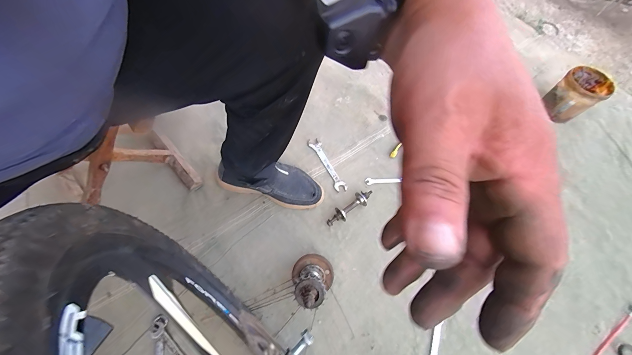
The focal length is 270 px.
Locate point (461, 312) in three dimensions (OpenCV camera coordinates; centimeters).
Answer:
(31.8, 29.6, 58.3)

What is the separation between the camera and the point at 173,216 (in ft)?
2.166

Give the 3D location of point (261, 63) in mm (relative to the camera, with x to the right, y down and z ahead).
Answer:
(-75, -159, 370)

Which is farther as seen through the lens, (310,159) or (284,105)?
(310,159)

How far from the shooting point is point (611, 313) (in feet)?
1.940

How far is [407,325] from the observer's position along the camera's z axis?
56.4 centimetres

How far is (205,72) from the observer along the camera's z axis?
0.397 metres

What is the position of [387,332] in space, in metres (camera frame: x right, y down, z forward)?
(0.149, 0.326, 0.558)

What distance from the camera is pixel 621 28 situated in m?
1.053

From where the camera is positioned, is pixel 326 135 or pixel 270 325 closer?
pixel 270 325

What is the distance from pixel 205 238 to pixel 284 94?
419mm

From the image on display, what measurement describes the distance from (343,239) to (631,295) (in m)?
0.661

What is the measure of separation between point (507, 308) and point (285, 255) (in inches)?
21.53

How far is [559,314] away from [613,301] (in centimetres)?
13.9

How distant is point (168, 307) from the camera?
29.1cm

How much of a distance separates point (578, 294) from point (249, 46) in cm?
86.1

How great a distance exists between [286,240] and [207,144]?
0.353 meters

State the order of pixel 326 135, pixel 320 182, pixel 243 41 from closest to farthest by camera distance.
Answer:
pixel 243 41 → pixel 320 182 → pixel 326 135

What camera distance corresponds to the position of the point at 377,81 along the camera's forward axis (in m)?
0.897

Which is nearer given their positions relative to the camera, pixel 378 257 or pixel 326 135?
pixel 378 257

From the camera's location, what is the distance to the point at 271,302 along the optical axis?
1.871ft

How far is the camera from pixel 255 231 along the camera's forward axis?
644 mm

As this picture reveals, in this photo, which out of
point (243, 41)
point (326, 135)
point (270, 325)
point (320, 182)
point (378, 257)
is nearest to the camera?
point (243, 41)
